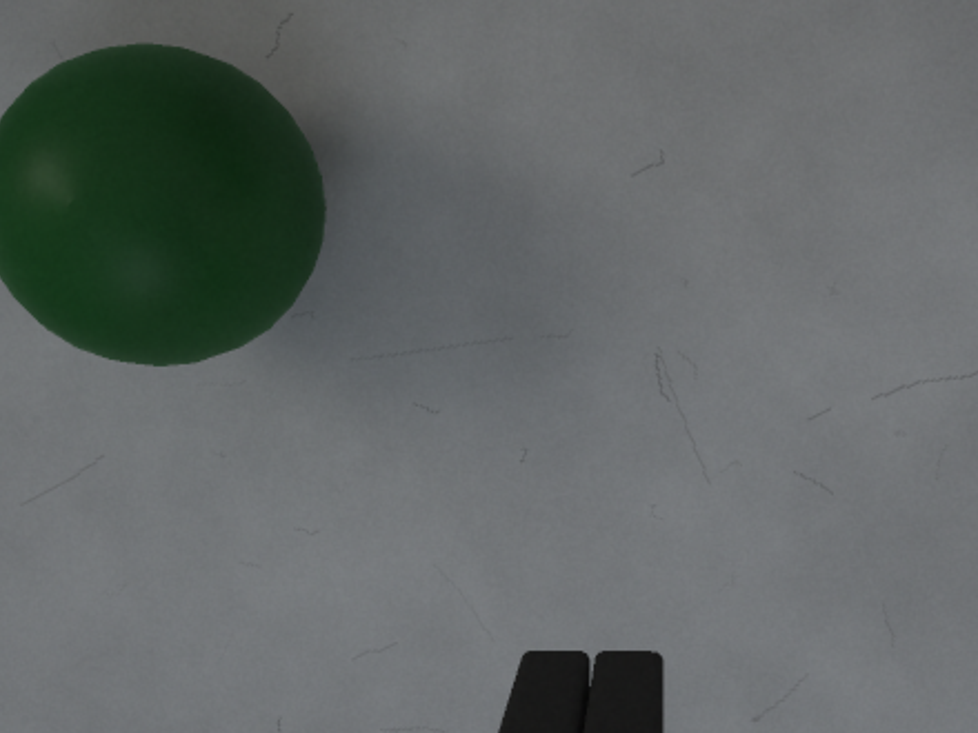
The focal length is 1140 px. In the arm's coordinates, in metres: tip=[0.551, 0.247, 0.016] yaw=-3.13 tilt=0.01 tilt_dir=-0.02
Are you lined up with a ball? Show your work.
Ball: at (152, 205)
Going straight down, the gripper lands at: (621, 534)
Error right in the image ≈ -0.069 m
Error up in the image ≈ 0.069 m
Image right, in the arm's axes = (cos(yaw), sin(yaw)) = (cos(-3.13), sin(-3.13)) = (-1.000, -0.012)
Image up, in the arm's axes = (-sin(yaw), cos(yaw)) = (0.012, -1.000)
Move = error right × image right + error up × image up = -0.069 × (-1.000, -0.012) + 0.069 × (0.012, -1.000) = (0.070, -0.068) m
Target = tip + move = (0.551, 0.247) + (0.070, -0.068) = (0.621, 0.179) m
Distance to move = √(0.070² + (-0.068)²) = 0.098 m
Lined up (within 0.02 m)? 0.098 ≥ 0.02, so no
